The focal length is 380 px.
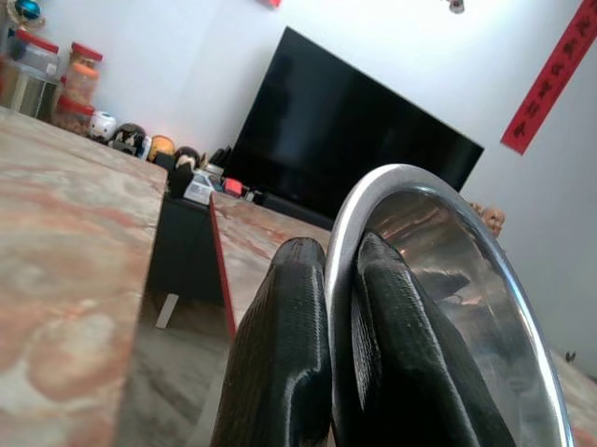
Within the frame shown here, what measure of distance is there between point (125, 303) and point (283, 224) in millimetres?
516

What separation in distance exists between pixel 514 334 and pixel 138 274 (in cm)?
36.7

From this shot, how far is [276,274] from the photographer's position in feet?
0.249

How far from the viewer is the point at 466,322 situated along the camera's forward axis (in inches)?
6.32

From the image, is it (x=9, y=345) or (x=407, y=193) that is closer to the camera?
(x=407, y=193)

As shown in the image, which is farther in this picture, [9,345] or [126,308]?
[126,308]

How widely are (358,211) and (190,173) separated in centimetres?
122.9

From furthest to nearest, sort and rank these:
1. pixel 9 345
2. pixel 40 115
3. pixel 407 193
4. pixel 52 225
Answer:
pixel 40 115
pixel 52 225
pixel 9 345
pixel 407 193

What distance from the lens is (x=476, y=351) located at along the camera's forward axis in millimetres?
158

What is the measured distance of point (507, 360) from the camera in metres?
0.154

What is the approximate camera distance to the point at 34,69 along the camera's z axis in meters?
1.126

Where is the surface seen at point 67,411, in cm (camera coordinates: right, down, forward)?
(-14.4, 11.3, 23.1)

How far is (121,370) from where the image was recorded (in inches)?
10.97

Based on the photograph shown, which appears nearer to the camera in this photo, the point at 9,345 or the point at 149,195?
the point at 9,345

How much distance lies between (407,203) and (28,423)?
240 millimetres

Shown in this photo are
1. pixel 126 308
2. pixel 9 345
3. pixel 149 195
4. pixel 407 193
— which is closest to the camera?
pixel 407 193

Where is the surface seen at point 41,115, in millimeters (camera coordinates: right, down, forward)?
(-781, -327, 1128)

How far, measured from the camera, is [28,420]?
21.7 centimetres

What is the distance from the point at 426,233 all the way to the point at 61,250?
0.378 metres

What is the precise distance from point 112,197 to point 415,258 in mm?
533

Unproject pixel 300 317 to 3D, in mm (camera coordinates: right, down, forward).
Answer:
(-1, 15, 62)

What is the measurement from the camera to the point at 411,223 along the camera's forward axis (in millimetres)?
147

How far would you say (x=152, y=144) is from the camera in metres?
1.444
